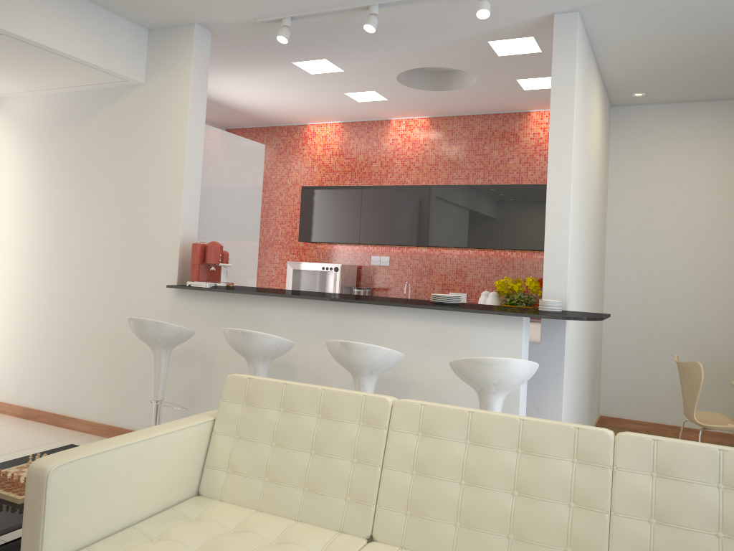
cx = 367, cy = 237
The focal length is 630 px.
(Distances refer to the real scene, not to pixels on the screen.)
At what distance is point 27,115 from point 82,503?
448 cm

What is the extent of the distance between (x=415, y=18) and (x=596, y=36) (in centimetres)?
135

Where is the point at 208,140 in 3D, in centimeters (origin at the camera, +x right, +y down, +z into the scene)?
(-131, -80, 525)

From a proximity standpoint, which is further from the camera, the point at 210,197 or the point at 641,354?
the point at 641,354

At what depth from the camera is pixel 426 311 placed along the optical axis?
12.6 ft

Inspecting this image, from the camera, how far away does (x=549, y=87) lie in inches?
235

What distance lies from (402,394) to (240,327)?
1.28 meters

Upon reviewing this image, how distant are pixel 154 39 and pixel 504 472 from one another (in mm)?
4251

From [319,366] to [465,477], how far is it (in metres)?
2.05

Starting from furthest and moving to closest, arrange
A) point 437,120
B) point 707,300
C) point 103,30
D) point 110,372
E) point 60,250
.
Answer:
point 437,120 > point 707,300 > point 60,250 > point 110,372 > point 103,30

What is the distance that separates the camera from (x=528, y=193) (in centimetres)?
638

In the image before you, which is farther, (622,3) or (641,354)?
(641,354)

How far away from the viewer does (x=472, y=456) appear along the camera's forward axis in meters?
2.21

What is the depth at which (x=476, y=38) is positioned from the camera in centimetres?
481

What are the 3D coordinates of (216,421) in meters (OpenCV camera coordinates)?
(-0.63, 0.77, 2.67)

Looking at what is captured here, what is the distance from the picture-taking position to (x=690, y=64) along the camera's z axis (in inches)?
201

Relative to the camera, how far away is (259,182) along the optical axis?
5.90 metres

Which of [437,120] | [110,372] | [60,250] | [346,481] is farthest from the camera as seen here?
[437,120]

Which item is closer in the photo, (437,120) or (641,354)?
(641,354)

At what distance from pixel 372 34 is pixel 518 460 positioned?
11.8 feet

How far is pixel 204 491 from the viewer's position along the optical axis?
8.46 feet

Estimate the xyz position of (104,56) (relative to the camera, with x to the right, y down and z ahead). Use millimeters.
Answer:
(-1917, -1325, 4631)

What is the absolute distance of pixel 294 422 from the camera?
8.28ft
